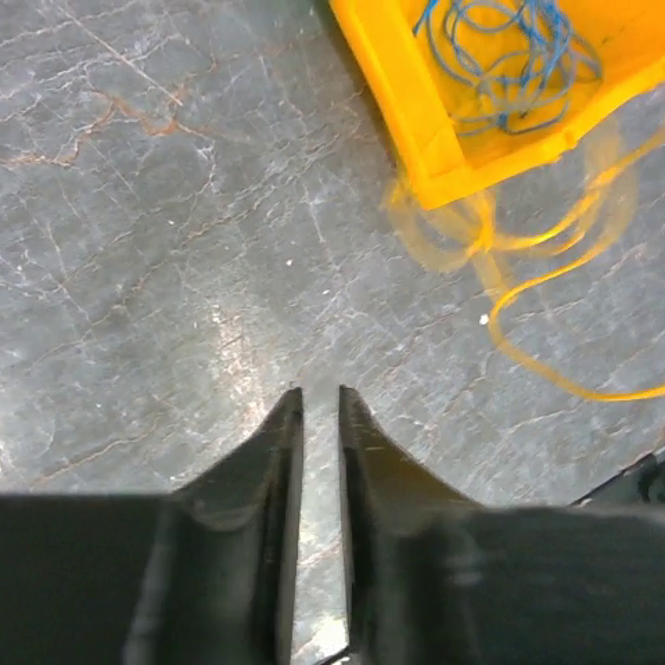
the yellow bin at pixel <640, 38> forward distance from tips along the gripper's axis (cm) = 26
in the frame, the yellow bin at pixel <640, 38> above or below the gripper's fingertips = above
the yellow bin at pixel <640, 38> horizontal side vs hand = right
